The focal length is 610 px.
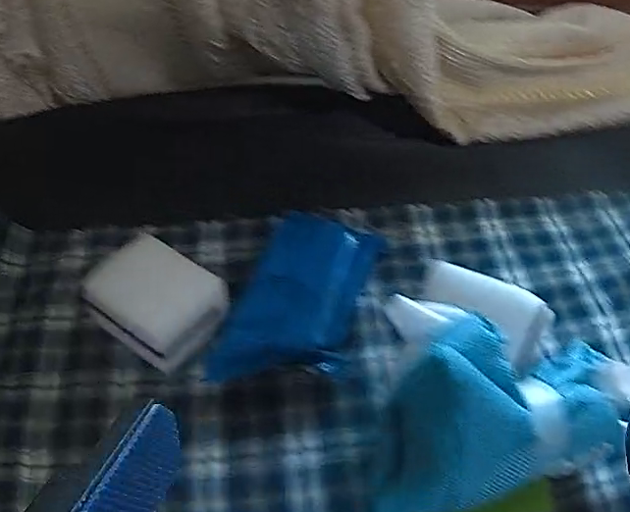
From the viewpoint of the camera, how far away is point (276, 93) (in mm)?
411

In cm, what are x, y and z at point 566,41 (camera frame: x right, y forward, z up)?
(17.1, 37.4, 14.9)

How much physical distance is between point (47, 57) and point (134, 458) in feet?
1.151

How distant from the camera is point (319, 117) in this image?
0.395 meters

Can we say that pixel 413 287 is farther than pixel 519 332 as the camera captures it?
Yes

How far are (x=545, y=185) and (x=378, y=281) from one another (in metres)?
0.133

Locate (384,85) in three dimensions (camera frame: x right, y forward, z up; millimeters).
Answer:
(41, 357, 104)

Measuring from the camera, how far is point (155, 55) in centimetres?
37.2

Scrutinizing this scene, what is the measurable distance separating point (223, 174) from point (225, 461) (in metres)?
0.182

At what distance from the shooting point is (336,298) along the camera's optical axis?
0.267 metres

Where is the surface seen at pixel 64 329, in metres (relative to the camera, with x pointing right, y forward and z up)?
(-0.123, 0.277, -0.036)

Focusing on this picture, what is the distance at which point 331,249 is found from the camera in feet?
0.935

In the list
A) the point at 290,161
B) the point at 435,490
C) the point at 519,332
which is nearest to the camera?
the point at 435,490

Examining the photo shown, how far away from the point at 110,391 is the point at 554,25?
35.5 centimetres

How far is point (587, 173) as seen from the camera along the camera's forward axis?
1.184 feet

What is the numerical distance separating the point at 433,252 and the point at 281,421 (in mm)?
124

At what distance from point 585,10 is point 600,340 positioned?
0.265m

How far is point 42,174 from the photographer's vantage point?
0.360 m

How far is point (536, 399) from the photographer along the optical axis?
7.18 inches

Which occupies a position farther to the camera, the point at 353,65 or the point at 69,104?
the point at 69,104

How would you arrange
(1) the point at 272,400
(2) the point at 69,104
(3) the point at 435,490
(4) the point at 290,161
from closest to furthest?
(3) the point at 435,490
(1) the point at 272,400
(4) the point at 290,161
(2) the point at 69,104

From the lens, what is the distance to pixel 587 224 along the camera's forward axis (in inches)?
12.83

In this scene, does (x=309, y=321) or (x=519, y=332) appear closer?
(x=519, y=332)
